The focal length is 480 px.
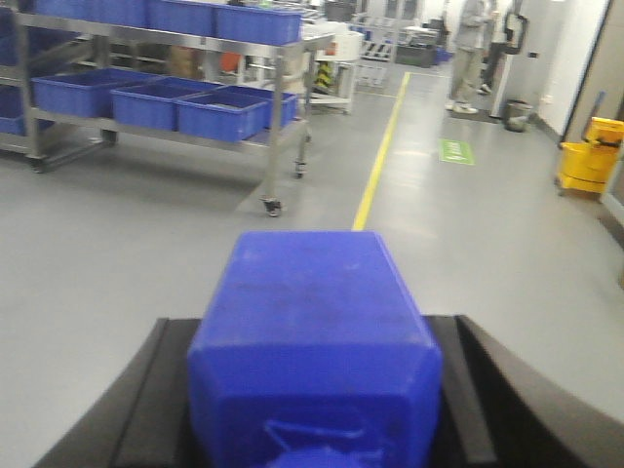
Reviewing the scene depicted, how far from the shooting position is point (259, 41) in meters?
2.347

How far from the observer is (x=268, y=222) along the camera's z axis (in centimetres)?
254.2

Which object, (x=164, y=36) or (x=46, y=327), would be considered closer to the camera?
(x=46, y=327)

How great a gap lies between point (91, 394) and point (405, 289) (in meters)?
1.515

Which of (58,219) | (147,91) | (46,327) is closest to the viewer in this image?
(46,327)

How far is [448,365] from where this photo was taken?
9.4 centimetres

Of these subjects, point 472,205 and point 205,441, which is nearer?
point 205,441

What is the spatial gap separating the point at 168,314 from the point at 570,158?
9.668 ft

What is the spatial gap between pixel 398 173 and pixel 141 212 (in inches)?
73.94

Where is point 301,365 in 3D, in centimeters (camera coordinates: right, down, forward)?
(-0.1, 2.3, 7.6)

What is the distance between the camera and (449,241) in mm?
2561

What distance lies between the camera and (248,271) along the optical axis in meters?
0.102

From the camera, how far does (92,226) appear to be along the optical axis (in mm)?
2332

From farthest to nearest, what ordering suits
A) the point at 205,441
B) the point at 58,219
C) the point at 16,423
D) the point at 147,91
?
the point at 147,91, the point at 58,219, the point at 16,423, the point at 205,441

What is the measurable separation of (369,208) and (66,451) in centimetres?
284.3

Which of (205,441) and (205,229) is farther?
(205,229)

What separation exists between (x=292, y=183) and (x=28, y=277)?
1.652m

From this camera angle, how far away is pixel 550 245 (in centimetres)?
262.4

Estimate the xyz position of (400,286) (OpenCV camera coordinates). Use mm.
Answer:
(18, 14, 96)

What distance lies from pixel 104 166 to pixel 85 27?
93.4 centimetres

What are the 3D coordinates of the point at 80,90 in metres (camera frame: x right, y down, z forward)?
(-1.195, -0.664, 2.567)

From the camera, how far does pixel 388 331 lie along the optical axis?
8.2cm

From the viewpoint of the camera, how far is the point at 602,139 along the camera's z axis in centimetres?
315.0
